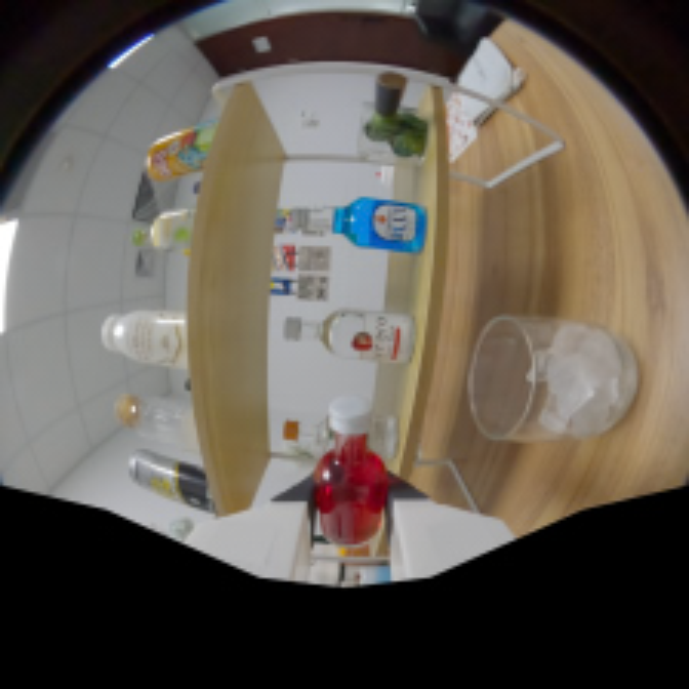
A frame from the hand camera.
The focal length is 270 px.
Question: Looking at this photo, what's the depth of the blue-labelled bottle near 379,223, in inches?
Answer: 6.7 inches.

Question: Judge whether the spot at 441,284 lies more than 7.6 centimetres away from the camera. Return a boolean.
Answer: True

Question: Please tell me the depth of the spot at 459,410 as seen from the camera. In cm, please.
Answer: 42.7 centimetres.

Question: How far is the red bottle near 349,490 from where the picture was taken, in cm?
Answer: 9.5 centimetres.

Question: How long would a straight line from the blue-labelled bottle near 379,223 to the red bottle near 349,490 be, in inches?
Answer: 6.4 inches.

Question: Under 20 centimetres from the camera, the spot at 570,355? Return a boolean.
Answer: True

